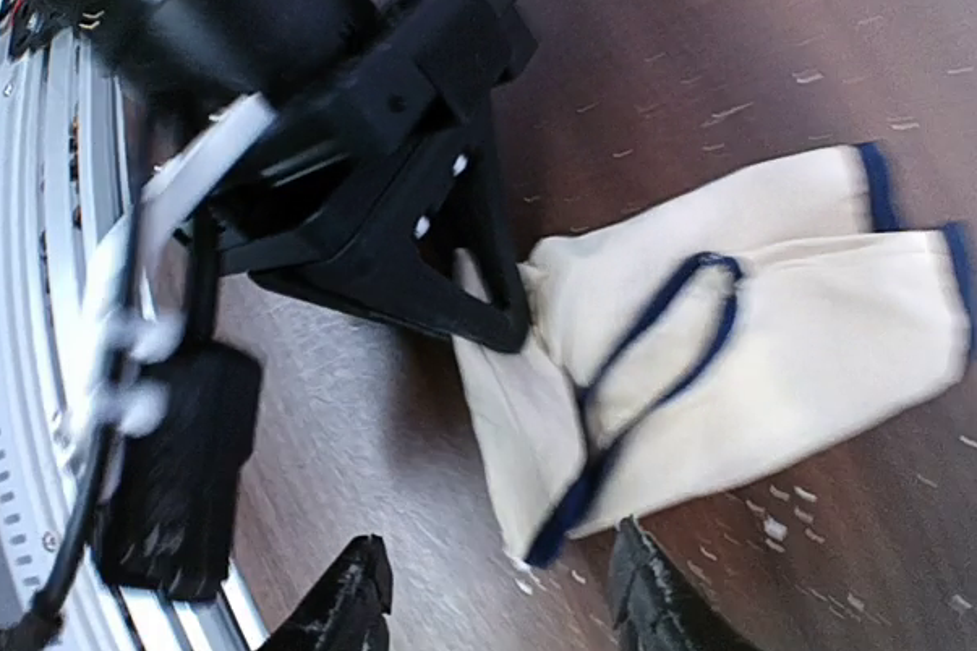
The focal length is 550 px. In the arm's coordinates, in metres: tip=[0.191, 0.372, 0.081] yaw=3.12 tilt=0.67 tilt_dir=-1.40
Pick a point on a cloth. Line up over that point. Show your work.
Cloth: at (734, 329)
Where the gripper would land: (536, 498)
Gap right in the picture ≈ 0.065 m
Gap up in the picture ≈ 0.049 m
Picture right, in the arm's axes = (cos(yaw), sin(yaw)) = (cos(3.12), sin(3.12)) = (-1.000, 0.022)
Picture up, in the arm's axes = (-sin(yaw), cos(yaw)) = (-0.022, -1.000)
Move = gap right × picture right + gap up × picture up = 0.065 × (-1.000, 0.022) + 0.049 × (-0.022, -1.000) = (-0.066, -0.048) m
Target = tip + move = (0.191, 0.372) + (-0.066, -0.048) = (0.125, 0.324) m
Distance to move = √((-0.066)² + (-0.048)²) = 0.082 m
Lined up already (within 0.02 m)? 0.082 ≥ 0.02, so no
